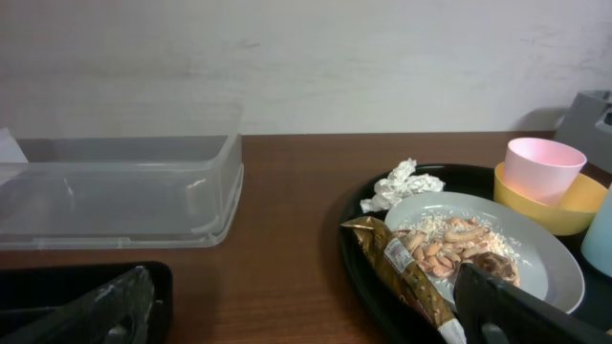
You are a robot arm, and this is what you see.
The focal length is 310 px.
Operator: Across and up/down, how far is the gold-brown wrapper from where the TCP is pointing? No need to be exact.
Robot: right: 9 centimetres, then down: 14 centimetres
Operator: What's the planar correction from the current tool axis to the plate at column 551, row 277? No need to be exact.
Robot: right: 25 centimetres, then down: 16 centimetres
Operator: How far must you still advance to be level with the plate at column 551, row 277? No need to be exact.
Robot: 16 centimetres
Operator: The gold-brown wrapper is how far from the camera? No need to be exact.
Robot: 27 centimetres
